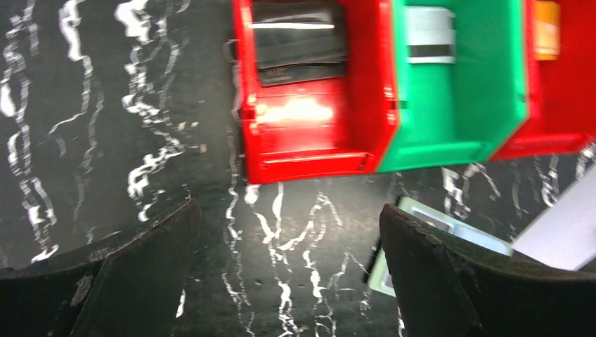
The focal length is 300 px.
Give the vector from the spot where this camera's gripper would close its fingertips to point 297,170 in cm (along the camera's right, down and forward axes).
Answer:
(0.7, -1.8, 11.9)

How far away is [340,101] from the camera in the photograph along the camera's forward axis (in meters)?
0.310

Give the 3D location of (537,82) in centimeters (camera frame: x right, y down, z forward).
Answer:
(28.9, -10.5, 35.4)

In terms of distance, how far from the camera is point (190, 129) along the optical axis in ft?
0.944

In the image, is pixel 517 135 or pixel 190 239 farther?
pixel 517 135

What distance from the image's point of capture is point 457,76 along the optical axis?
0.323 meters

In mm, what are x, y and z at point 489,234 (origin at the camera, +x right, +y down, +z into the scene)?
(230, 73, 351)

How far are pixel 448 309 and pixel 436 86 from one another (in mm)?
300

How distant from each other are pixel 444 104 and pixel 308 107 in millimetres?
153

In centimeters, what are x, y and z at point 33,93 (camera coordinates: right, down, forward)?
(-22.7, -6.9, 26.3)

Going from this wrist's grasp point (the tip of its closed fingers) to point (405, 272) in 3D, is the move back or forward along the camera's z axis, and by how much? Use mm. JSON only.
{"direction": "back", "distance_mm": 34}

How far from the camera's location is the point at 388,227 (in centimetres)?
13.6

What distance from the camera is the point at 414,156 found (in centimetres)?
28.4

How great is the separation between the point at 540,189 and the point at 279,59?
344mm

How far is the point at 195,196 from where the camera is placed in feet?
0.956

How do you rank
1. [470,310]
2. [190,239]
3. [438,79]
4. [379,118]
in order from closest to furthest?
[470,310] < [190,239] < [379,118] < [438,79]

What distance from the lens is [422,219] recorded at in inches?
12.91

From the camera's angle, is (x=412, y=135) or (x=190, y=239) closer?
(x=190, y=239)

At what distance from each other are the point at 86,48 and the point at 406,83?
0.917ft

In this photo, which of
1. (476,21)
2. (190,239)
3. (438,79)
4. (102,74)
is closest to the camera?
(190,239)

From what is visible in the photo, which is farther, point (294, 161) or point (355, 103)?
point (355, 103)

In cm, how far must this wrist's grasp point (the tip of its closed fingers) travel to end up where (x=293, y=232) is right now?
16.6

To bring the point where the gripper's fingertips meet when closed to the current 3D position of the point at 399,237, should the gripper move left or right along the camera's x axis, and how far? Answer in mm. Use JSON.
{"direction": "right", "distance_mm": 46}

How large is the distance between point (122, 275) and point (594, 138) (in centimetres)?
43.9

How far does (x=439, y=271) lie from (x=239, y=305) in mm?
259

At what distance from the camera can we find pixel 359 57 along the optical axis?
0.902 feet

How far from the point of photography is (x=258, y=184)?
0.988 ft
